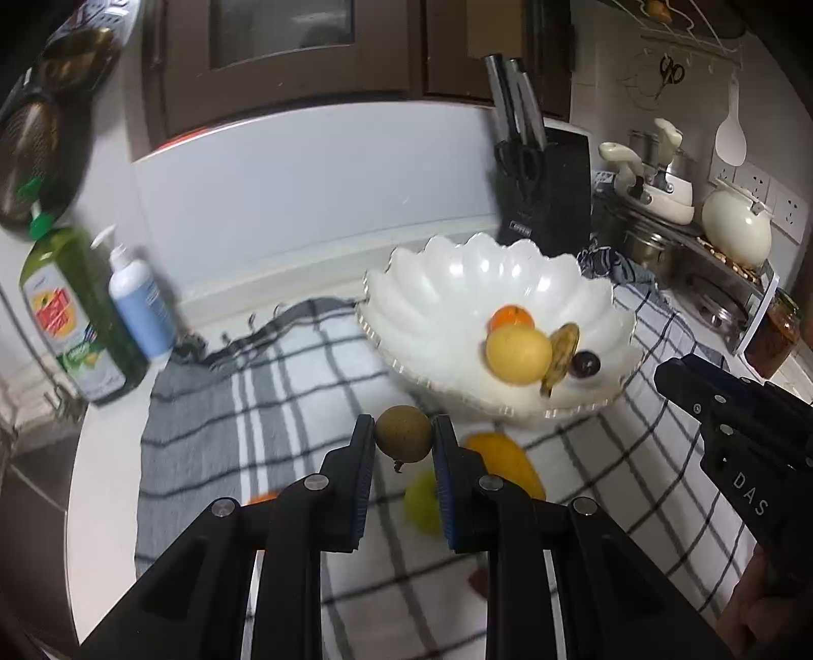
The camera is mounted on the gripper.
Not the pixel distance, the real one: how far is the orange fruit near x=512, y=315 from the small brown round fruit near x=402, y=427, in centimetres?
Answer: Roughly 22.9 cm.
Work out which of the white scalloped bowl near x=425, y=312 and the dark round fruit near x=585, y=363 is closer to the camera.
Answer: The dark round fruit.
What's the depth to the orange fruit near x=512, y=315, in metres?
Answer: Roughly 0.301 m.
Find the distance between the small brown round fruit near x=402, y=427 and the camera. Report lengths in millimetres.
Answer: Roughly 110 mm.
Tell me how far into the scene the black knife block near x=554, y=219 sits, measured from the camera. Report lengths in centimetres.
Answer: Roughly 38.3 cm.
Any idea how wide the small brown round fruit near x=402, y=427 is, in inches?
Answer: Roughly 0.8 in.
